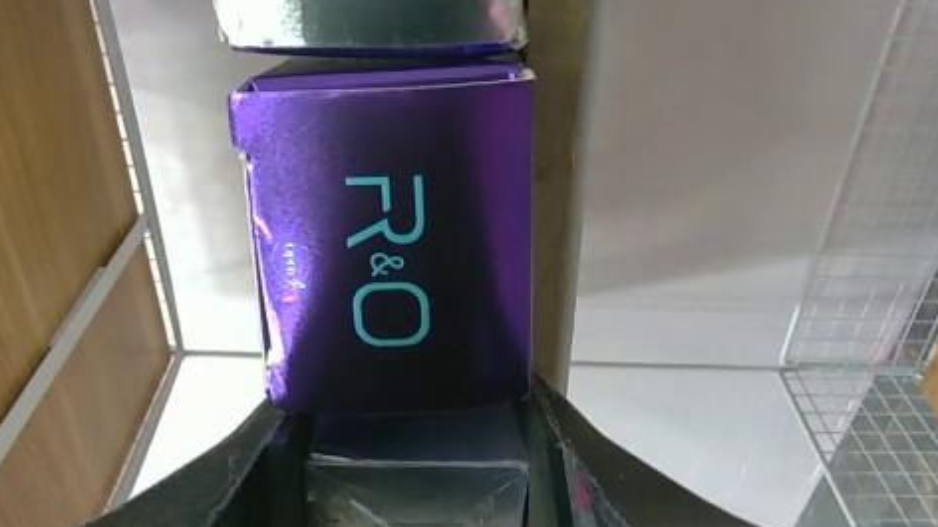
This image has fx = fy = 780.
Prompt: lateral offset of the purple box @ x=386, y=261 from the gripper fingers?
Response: That's 0.4 cm left.

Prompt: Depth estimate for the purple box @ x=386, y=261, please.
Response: Approximately 10.8 cm.

